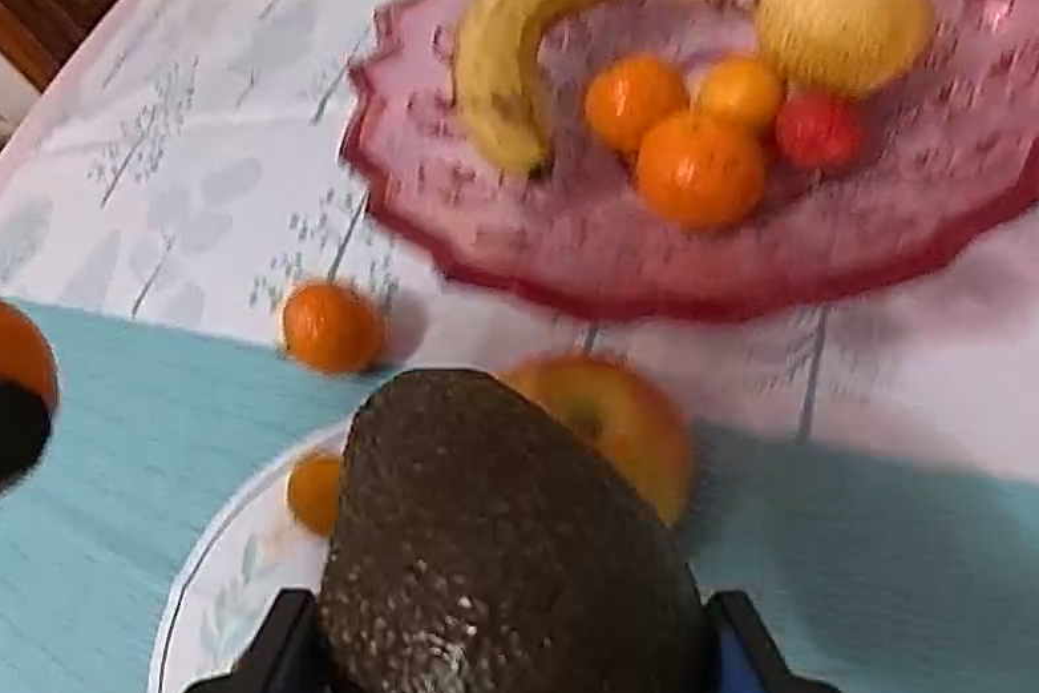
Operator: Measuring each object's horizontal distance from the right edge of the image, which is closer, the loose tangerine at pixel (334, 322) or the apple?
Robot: the apple
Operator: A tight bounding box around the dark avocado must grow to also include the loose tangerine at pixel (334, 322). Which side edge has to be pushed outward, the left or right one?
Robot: left
